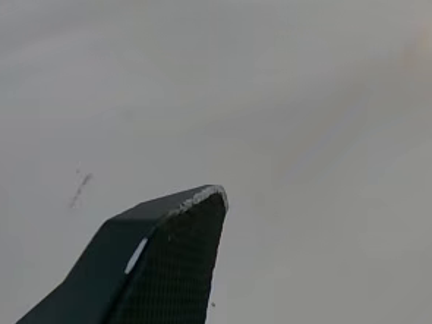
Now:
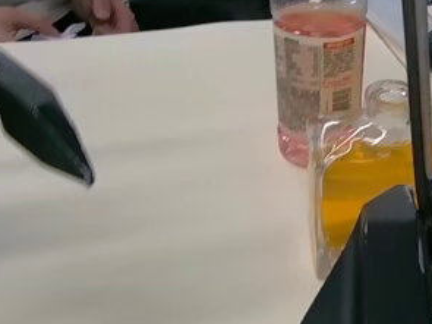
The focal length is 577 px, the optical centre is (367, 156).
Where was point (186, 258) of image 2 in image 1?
out of view
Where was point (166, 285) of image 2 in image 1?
out of view
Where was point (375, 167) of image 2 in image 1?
out of view
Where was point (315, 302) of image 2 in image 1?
on the gripper
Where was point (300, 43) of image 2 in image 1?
out of view
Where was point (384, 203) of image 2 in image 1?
on the gripper
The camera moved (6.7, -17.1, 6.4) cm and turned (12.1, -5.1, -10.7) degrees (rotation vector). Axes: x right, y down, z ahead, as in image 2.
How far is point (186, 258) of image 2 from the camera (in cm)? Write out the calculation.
Match in image 1: out of view, so can't triangulate
Estimated depth ~ 34.7 cm
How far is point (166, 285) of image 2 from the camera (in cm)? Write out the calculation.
Match in image 1: out of view, so can't triangulate
Estimated depth ~ 33.0 cm
